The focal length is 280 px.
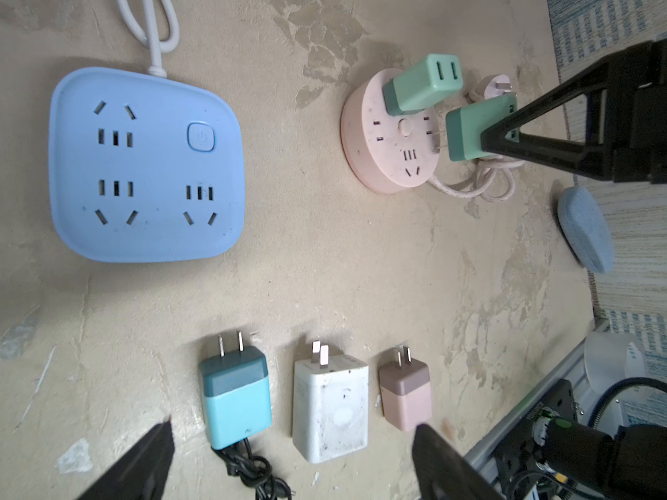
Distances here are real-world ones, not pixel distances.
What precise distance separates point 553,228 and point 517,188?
122 millimetres

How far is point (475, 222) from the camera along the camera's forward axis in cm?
35.3

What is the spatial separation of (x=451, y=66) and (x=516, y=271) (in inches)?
11.05

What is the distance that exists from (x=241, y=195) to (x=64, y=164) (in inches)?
3.30

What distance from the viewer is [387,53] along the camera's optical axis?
0.864ft

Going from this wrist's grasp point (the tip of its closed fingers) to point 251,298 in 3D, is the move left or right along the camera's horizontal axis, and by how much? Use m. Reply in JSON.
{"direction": "left", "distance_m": 0.047}

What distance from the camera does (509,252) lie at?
1.318ft

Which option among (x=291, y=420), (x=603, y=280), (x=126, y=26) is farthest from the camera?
(x=603, y=280)

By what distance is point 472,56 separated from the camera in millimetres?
341

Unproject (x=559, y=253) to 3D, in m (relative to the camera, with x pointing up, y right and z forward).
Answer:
(-0.005, 0.345, 0.489)

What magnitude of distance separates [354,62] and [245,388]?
0.838ft

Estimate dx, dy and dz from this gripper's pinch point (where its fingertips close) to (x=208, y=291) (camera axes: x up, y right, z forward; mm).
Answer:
(22, -71, 83)

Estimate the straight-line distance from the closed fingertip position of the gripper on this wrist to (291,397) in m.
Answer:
0.14

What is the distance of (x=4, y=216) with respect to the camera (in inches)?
4.71

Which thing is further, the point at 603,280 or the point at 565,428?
the point at 603,280

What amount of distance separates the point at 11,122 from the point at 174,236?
0.317 feet

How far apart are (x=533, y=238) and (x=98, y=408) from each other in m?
0.52

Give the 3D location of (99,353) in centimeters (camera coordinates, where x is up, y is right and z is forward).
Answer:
(-5.7, -13.6, 14.6)

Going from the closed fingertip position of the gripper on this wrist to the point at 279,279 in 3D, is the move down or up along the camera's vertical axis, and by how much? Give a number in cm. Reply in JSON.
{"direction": "up", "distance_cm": 2.8}

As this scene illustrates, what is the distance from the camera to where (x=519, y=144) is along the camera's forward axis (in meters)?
0.24

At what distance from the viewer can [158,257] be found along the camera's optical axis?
141mm

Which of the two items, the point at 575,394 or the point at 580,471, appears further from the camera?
the point at 575,394

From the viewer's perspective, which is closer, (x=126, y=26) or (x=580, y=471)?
(x=126, y=26)

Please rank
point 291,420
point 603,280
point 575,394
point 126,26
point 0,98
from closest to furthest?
point 0,98 → point 126,26 → point 291,420 → point 575,394 → point 603,280

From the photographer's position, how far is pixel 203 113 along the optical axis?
0.476 ft

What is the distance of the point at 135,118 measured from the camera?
0.416ft

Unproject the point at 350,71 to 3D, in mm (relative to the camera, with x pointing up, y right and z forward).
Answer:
(144, 13, 240)
